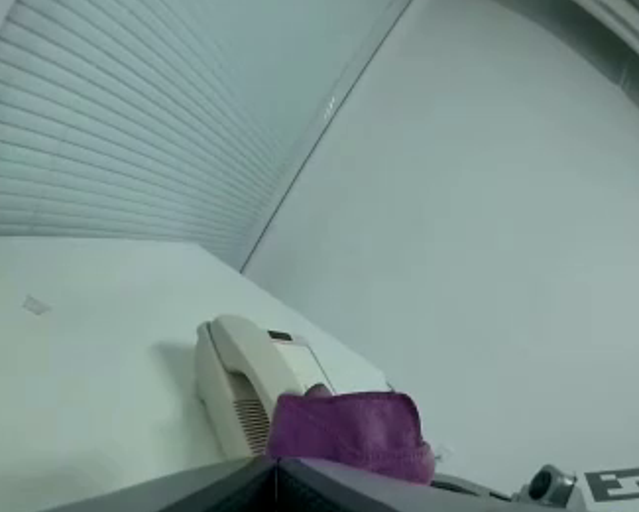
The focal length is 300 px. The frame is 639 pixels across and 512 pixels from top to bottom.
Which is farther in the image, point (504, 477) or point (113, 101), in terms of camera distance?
point (504, 477)

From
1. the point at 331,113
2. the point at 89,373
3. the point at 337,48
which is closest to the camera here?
the point at 89,373

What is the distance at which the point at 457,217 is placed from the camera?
1281mm

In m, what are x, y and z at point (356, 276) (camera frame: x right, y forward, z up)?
(0.164, 1.308, -0.088)

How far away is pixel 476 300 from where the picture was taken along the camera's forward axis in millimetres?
1303

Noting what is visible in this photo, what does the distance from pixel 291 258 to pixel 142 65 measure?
0.973 metres

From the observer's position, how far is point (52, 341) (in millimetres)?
201

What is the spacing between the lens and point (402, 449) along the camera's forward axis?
0.141 meters

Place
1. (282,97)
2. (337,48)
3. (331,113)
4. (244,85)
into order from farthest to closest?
(331,113) > (337,48) > (282,97) > (244,85)

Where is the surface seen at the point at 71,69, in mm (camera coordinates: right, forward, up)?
(-310, 293, 264)

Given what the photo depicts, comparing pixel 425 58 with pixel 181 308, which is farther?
pixel 425 58

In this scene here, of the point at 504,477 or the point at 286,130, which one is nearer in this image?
the point at 286,130

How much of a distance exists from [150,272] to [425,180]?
3.785 ft

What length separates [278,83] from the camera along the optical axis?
78.5cm

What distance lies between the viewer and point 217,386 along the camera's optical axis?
0.230 m

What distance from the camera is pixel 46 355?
0.184 m

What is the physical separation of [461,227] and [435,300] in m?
0.338

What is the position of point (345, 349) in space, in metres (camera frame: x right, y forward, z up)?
(0.065, 0.699, -0.225)

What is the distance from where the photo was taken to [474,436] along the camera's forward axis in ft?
4.435

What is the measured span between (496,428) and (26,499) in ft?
6.106

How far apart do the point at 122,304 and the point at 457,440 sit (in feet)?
5.608

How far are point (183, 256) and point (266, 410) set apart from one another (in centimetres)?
51.9

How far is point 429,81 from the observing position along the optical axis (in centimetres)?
125.0
